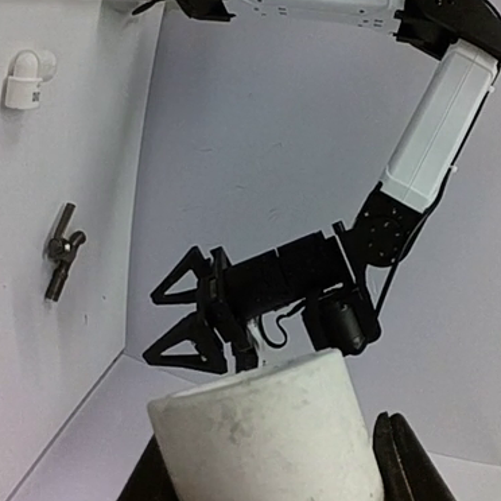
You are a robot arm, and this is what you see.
Query: distance camera the white fitting at x=267, y=446
[A] 1 centimeter [B] 4 centimeters [C] 7 centimeters [D] 2 centimeters
Result: [C] 7 centimeters
